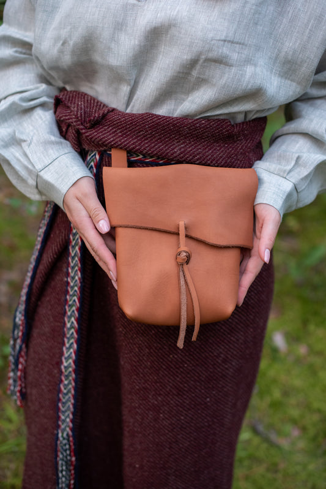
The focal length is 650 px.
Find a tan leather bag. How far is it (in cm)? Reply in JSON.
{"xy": [178, 239], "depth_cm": 81.8}
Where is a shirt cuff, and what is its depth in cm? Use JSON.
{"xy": [61, 176], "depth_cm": 85.7}
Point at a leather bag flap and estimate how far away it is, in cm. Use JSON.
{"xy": [184, 200], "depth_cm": 82.0}
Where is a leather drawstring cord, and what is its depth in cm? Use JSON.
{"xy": [189, 283], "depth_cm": 80.0}
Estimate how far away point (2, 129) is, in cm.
89.6
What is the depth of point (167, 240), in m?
0.817
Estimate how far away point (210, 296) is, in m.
0.812
